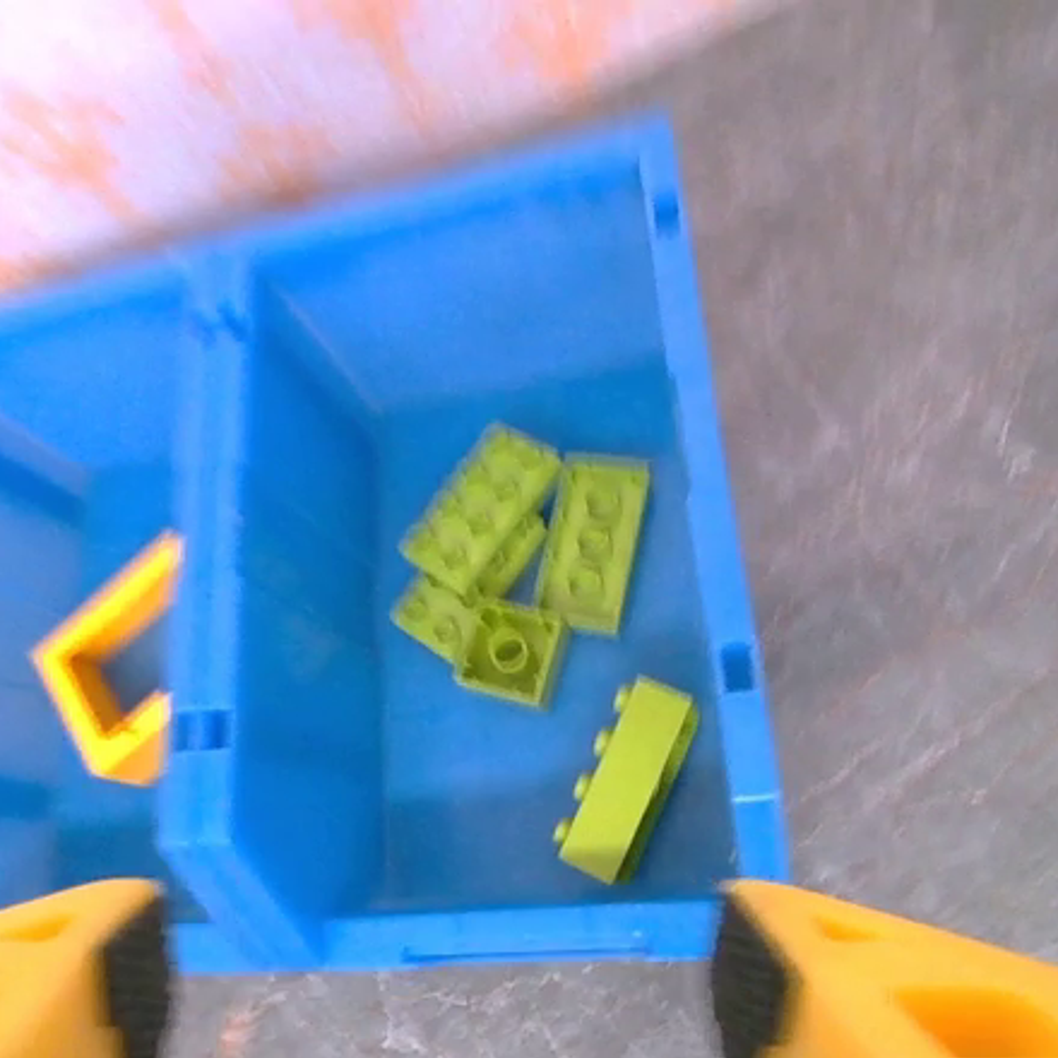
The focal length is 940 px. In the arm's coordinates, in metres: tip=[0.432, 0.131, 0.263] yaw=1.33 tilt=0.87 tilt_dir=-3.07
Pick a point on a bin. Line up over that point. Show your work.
Bin: at (200, 604)
Going straight down, the gripper lands at: (672, 921)
Gap right in the picture: about -0.123 m
Gap up in the picture: about 0.088 m
Picture right, in the arm's axes = (cos(yaw), sin(yaw)) = (cos(1.33), sin(1.33)) = (0.238, 0.971)
Picture up, in the arm's axes = (-sin(yaw), cos(yaw)) = (-0.971, 0.238)
Move = gap right * picture right + gap up * picture up = -0.123 * (0.238, 0.971) + 0.088 * (-0.971, 0.238) = (-0.115, -0.098) m
Target = tip + move = (0.432, 0.131) + (-0.115, -0.098) = (0.317, 0.033) m
Distance to move = sqrt((-0.115)^2 + (-0.098)^2) = 0.151 m
Lined up to begin with (within 0.02 m)? 0.151 >= 0.02, so no
